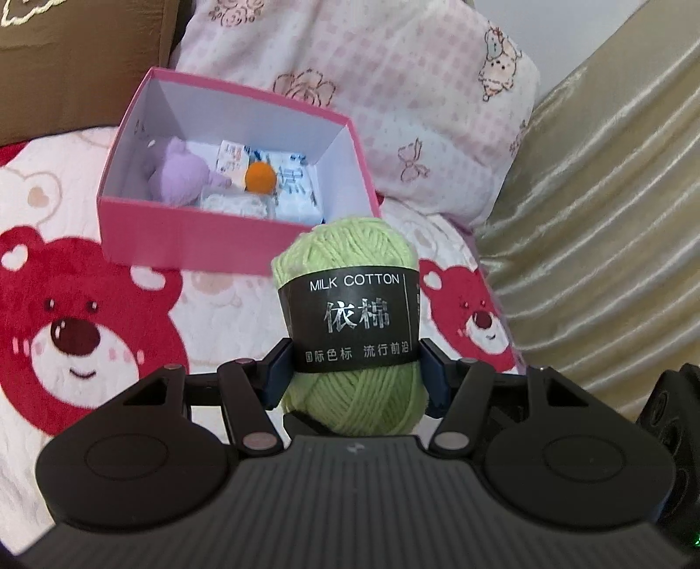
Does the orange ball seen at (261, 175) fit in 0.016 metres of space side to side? No
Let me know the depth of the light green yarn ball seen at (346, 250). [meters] 0.134 metres
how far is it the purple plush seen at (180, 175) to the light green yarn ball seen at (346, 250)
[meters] 0.274 metres
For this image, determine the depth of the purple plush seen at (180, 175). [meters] 0.311 metres
